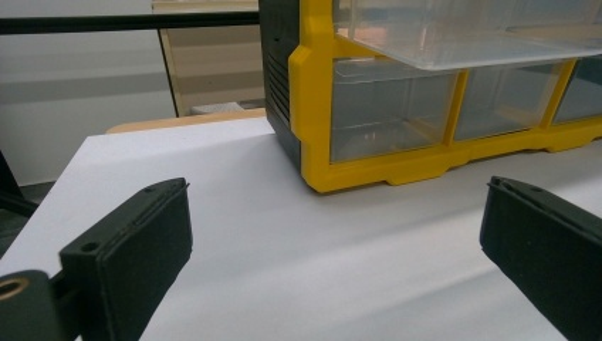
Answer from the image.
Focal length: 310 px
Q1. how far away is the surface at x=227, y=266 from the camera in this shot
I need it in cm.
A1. 18.9 cm

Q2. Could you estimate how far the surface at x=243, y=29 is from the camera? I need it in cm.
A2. 128.6 cm

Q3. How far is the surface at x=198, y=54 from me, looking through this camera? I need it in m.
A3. 1.277 m

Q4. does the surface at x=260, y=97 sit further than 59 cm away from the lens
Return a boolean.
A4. True

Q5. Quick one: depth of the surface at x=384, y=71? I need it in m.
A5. 0.212 m

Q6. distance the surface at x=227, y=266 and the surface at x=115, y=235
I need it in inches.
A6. 5.3 in

